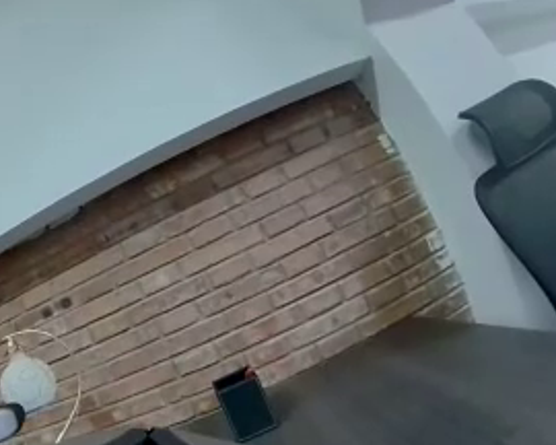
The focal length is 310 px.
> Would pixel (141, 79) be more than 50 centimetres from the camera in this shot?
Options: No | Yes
Yes
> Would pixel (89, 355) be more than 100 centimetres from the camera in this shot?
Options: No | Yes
No
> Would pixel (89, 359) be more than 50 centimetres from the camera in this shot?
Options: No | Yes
Yes
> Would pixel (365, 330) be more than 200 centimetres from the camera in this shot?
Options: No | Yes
No
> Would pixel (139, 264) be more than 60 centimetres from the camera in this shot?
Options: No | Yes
Yes
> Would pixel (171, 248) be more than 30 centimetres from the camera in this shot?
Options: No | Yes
Yes
